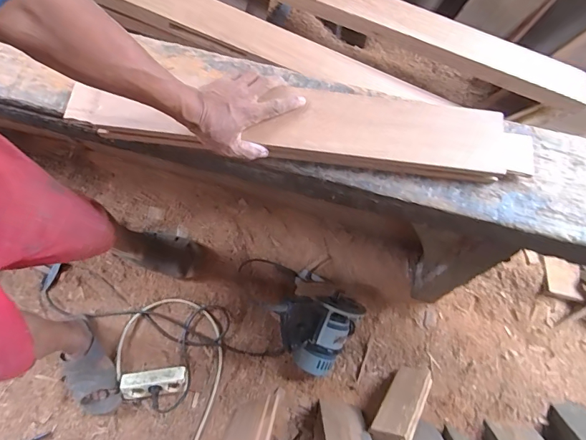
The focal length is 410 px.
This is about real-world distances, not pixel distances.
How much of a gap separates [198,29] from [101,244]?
1.542 ft

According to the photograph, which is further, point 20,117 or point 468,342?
point 468,342

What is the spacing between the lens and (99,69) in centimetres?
43.1

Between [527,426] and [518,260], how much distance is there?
39.9cm

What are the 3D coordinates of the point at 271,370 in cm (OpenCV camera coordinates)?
(-5.8, 39.8, 107.9)

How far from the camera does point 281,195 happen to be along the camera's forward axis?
1.157 m

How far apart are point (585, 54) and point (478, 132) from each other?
0.537m

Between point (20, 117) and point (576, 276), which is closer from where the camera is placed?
point (20, 117)

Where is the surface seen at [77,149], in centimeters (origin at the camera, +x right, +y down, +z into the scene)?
(-65.3, -21.3, 123.2)

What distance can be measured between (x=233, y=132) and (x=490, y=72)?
2.058 ft

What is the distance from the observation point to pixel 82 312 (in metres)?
1.138

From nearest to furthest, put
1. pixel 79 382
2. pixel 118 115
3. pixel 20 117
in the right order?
pixel 118 115, pixel 20 117, pixel 79 382

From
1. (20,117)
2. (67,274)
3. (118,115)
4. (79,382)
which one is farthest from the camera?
(67,274)

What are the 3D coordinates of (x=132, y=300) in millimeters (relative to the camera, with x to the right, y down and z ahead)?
(-448, 226, 1140)

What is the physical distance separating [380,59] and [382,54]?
1.4cm

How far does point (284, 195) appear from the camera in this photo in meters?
1.155

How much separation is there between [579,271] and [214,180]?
40.03 inches

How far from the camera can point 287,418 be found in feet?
3.366

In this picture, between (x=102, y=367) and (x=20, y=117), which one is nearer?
(x=20, y=117)

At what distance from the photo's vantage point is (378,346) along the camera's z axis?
43.85 inches

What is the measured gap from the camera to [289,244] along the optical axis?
117.3 cm

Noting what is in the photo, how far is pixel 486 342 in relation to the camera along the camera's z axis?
108.1 cm

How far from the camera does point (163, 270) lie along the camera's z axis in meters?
1.089
